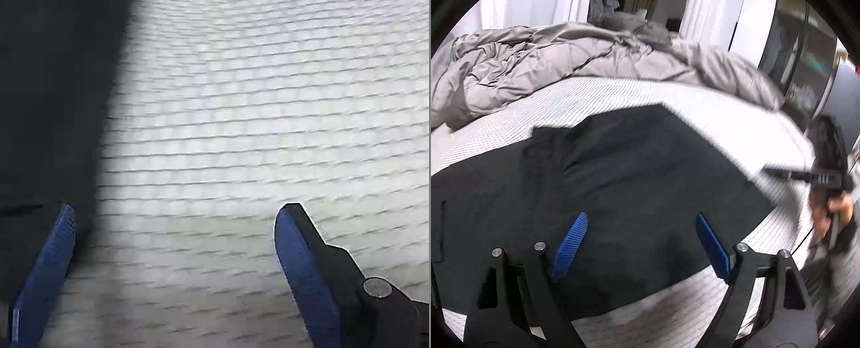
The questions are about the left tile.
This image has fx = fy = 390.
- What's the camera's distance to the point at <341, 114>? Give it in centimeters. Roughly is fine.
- ~18 centimeters
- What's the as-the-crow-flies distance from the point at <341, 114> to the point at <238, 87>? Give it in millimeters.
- ~56 millimeters
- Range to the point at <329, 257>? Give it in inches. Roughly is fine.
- ~4 inches
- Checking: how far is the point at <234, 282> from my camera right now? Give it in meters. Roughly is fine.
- ~0.15 meters
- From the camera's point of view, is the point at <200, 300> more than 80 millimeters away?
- yes
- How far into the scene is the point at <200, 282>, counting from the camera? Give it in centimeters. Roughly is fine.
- ~15 centimeters
